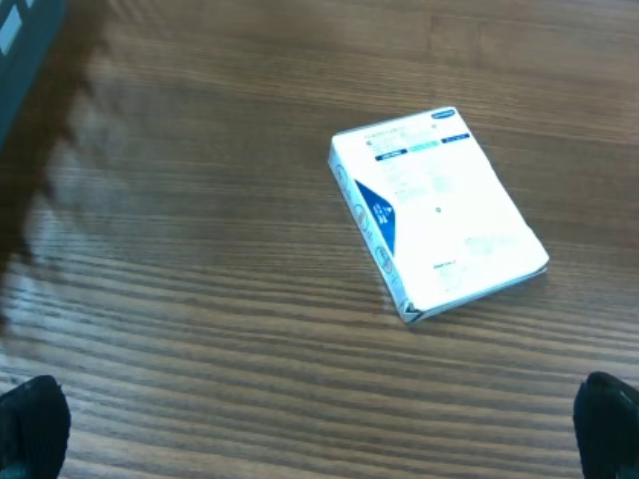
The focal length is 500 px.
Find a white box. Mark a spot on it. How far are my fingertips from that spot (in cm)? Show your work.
Where the fingertips would meet: pixel (320, 402), depth ≈ 9.5 cm
White box: pixel (453, 243), depth ≈ 24.9 cm
Ahead = object depth − fingertip depth = 24.9 − 9.5 = 15.4 cm
Right of the fingertips ≈ 6.5 cm
Down from the fingertips ≈ -2.6 cm
Distance = √(ahead² + right² + down²) = √(15.4² + 6.5² + (-2.6)²) = 16.9 cm
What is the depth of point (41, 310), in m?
0.237
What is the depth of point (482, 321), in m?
0.257
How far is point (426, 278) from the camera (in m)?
0.240
